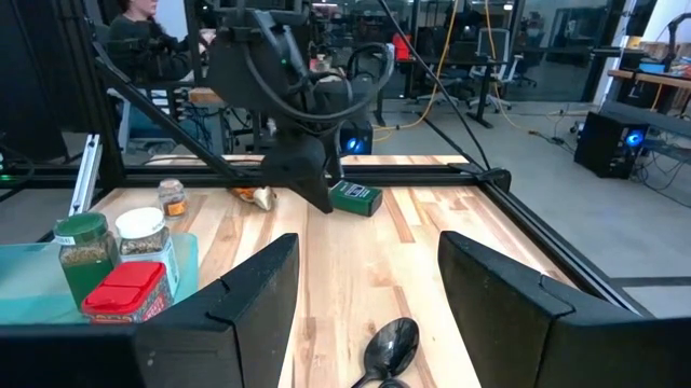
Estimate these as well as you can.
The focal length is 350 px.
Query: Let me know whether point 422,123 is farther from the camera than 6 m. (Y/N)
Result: N
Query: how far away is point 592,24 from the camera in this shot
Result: I'd estimate 4.34 m.
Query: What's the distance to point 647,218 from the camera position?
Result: 2.39 m or so.
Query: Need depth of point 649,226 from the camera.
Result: 2.29 m or so.
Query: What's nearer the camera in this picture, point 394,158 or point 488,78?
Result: The nearer one is point 394,158.
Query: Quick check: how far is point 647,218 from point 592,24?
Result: It comes to 3.18 m.
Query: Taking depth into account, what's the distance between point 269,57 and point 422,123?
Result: ~4.18 m
